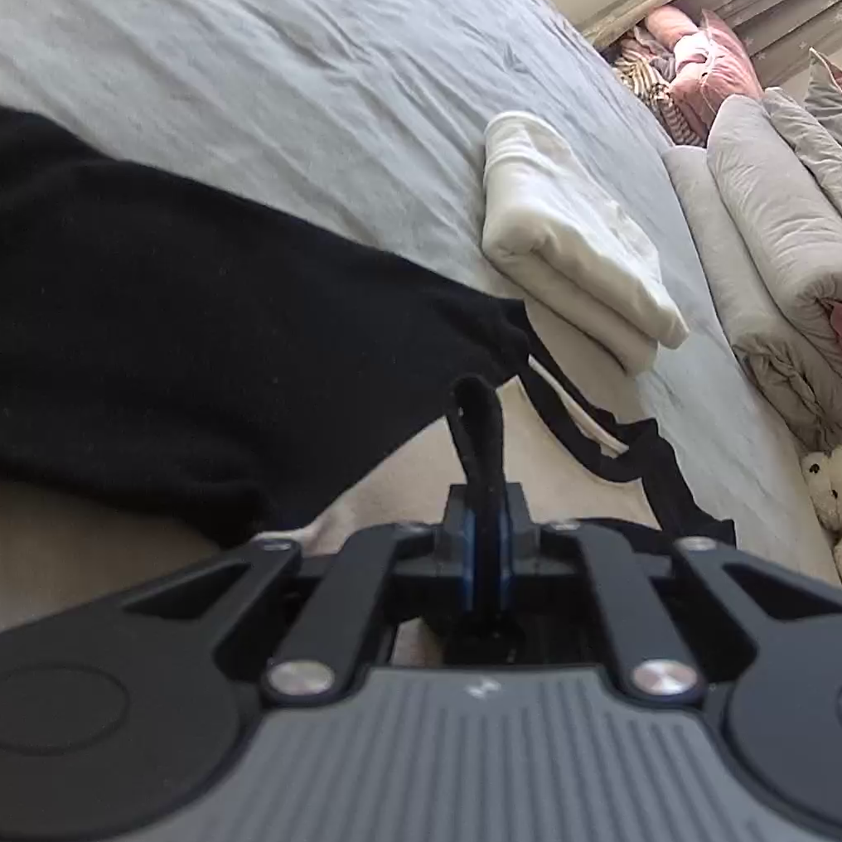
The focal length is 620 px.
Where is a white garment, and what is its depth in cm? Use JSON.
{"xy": [556, 232], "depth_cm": 38.9}
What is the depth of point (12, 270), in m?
0.144
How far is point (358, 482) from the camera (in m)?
0.209
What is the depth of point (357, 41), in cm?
40.4
